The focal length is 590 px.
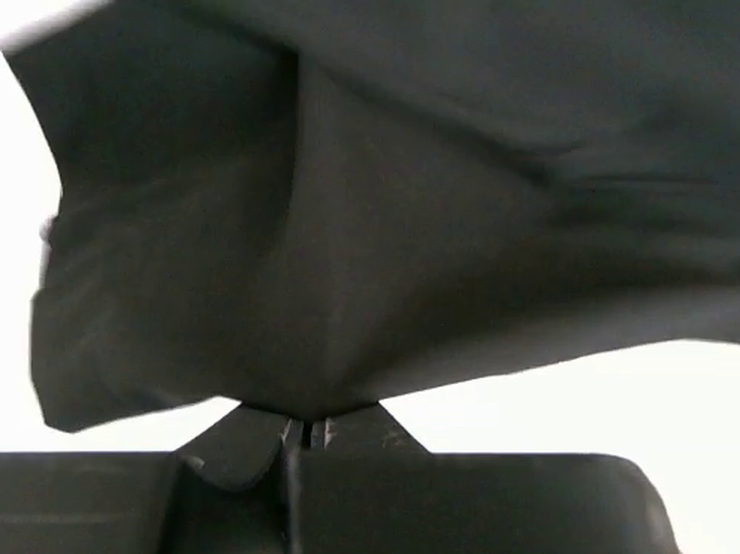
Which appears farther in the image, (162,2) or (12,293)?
(12,293)

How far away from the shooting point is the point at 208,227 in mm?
203

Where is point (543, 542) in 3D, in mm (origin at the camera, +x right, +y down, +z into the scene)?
(9, 14, 31)

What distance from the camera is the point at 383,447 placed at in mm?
81

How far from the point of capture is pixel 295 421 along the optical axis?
9.1 cm

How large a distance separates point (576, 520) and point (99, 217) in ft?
0.724

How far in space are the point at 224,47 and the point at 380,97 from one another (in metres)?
0.055

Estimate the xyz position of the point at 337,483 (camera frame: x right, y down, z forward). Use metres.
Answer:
(-0.002, 0.012, 0.032)

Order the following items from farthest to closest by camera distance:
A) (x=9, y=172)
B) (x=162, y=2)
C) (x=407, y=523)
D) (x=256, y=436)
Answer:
(x=9, y=172) > (x=162, y=2) > (x=256, y=436) > (x=407, y=523)

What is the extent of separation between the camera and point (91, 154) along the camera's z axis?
21.2 centimetres

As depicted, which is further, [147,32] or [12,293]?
[12,293]

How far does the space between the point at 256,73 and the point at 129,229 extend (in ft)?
0.241

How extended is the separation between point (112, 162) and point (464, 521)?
0.704 ft

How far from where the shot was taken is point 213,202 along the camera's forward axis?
207mm

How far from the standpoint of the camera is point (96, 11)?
19.1cm

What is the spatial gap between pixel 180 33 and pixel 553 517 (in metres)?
0.202

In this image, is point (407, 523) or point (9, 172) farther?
point (9, 172)

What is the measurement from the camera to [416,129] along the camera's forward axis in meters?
0.209

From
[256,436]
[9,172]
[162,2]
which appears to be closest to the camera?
[256,436]

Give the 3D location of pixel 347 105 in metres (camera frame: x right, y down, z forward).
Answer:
(-0.008, -0.059, 0.203)

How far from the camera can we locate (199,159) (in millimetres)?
212

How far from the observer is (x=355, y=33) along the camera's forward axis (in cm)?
19.9
